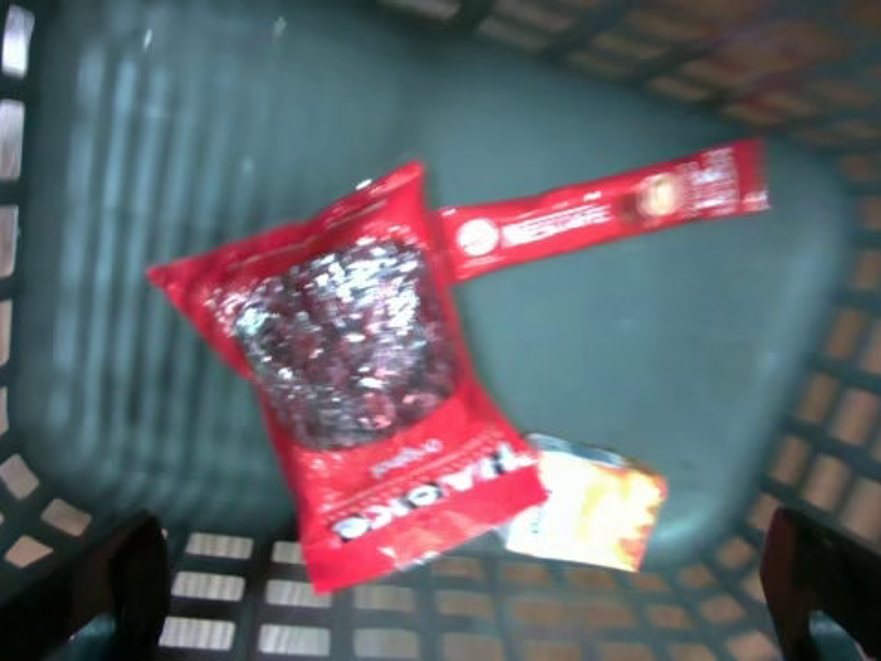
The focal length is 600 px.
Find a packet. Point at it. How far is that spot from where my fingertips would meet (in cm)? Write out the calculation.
Where the fingertips would meet: at (459, 543), depth ≈ 9.5 cm
Packet: at (314, 302), depth ≈ 22.6 cm
Ahead = object depth − fingertip depth = 22.6 − 9.5 = 13.1 cm
Right of the fingertips ≈ -5.6 cm
Down from the fingertips ≈ -4.5 cm
Distance = √(ahead² + right² + down²) = √(13.1² + (-5.6)² + (-4.5)²) = 14.9 cm
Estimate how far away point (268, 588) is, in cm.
24.4
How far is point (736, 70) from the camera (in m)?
0.209
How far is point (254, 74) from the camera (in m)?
0.231
